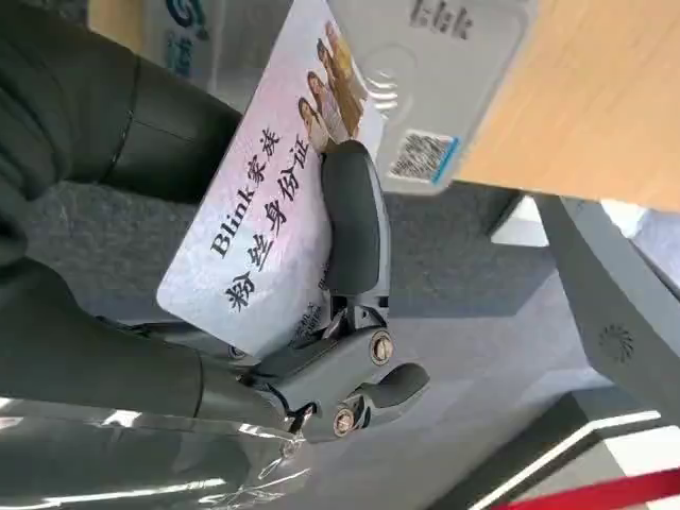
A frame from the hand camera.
farther target (the grey sensor at (438, 74), the point at (499, 420))	the point at (499, 420)
the point at (458, 405) distance to camera	273.4 cm
farther from camera (the point at (548, 141) vs the point at (107, 24))	the point at (548, 141)
estimated depth of the point at (442, 37)	14.9 cm
the point at (678, 120) or the point at (592, 396) farther away	the point at (592, 396)
direct distance the point at (107, 24)–the grey sensor at (438, 74)	11.1 cm
